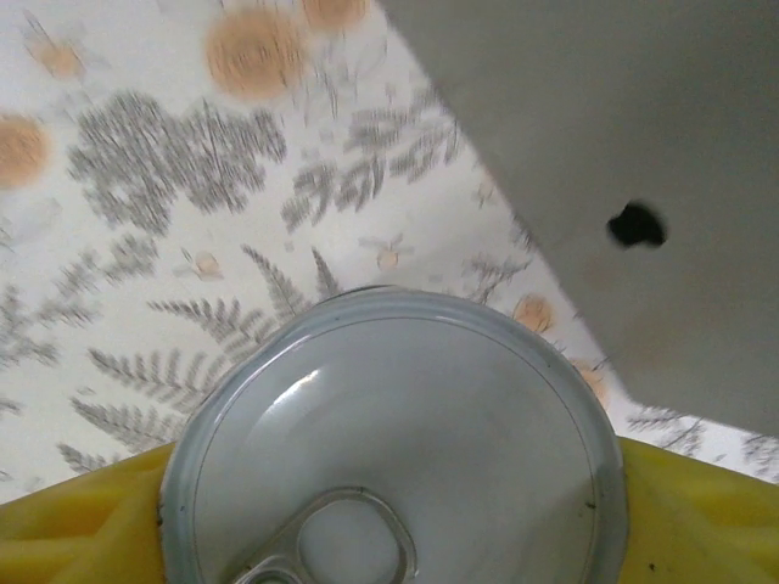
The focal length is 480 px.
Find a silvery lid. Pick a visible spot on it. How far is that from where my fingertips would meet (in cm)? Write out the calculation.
Where the fingertips would meet: at (402, 466), depth: about 9.4 cm
Silvery lid: at (420, 400), depth: about 7.9 cm
Ahead = object depth - fingertip depth = 7.9 - 9.4 = -1.5 cm
Right of the fingertips: about 0.3 cm
Down from the fingertips: about -1.6 cm
Total distance = sqrt(ahead^2 + right^2 + down^2) = sqrt((-1.5)^2 + 0.3^2 + (-1.6)^2) = 2.2 cm
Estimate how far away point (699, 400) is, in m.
0.16
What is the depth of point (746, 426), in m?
0.14
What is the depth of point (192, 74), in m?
0.20
